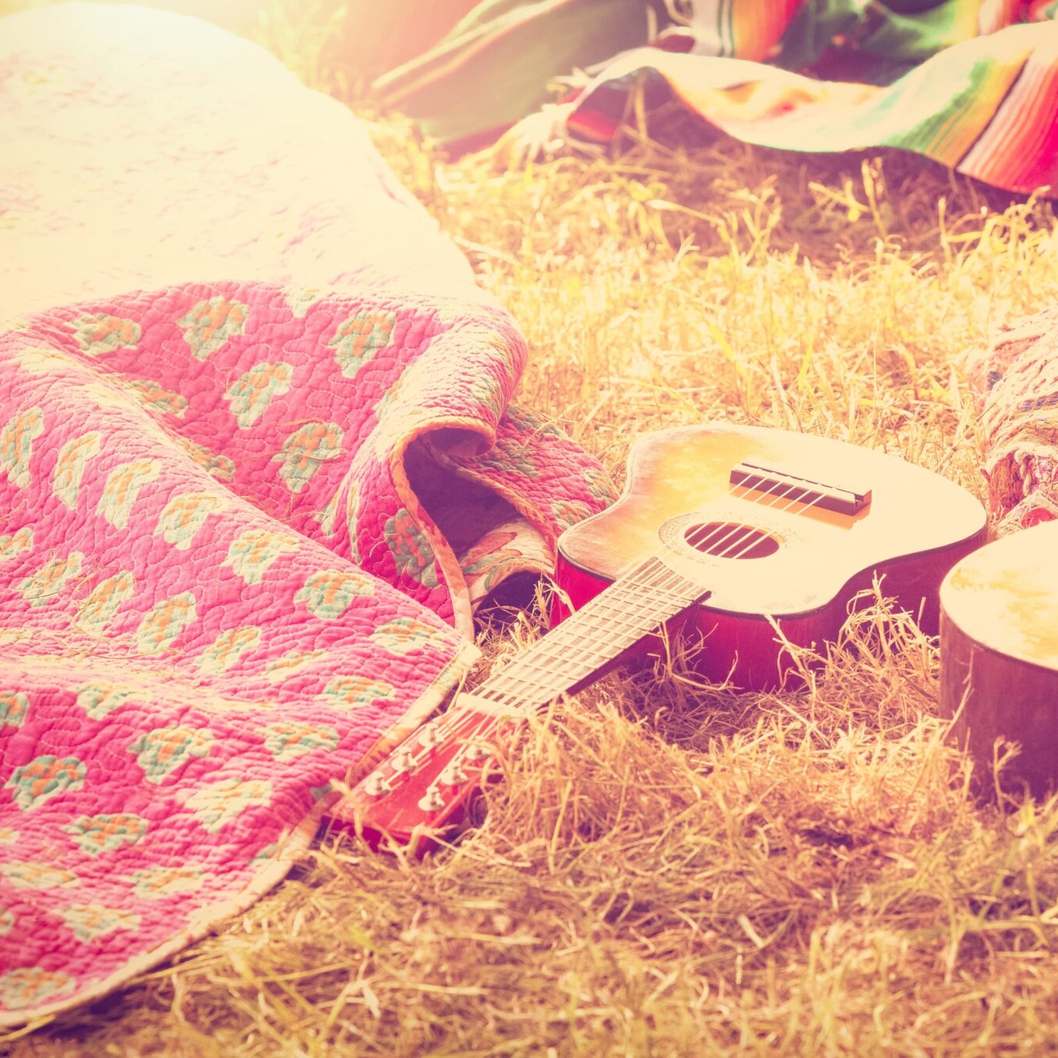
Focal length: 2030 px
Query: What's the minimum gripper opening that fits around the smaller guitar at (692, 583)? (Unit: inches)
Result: 6.6 in
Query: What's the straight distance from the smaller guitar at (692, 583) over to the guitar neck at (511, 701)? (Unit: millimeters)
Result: 148 mm
